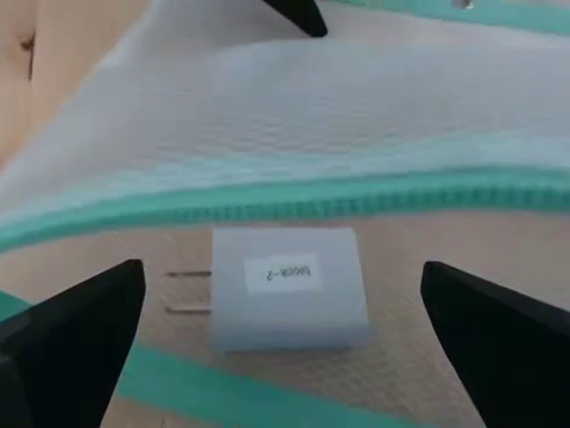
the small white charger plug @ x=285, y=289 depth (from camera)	13 cm.
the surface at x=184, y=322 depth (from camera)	13 cm.
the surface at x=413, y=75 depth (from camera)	20 cm.
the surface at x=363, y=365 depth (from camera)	13 cm.
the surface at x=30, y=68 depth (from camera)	18 cm.
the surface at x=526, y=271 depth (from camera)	15 cm.
